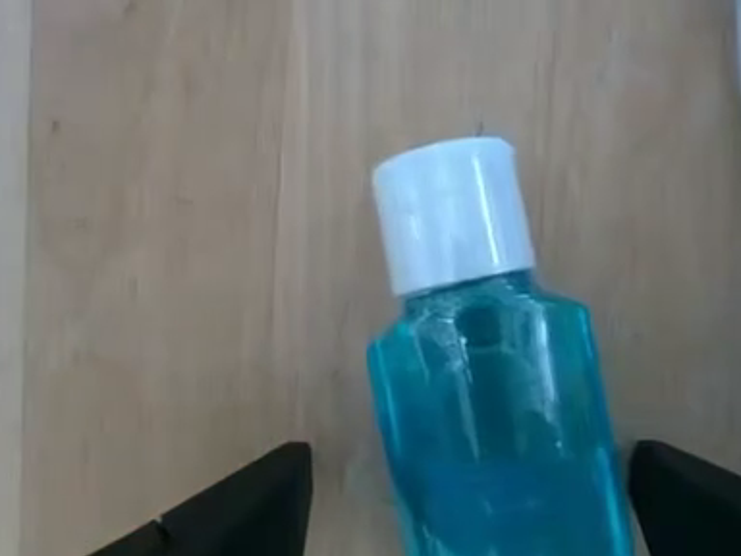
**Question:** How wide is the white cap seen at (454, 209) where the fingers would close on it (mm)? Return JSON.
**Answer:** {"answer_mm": 22}

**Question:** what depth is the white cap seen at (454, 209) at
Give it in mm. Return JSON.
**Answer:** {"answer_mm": 94}

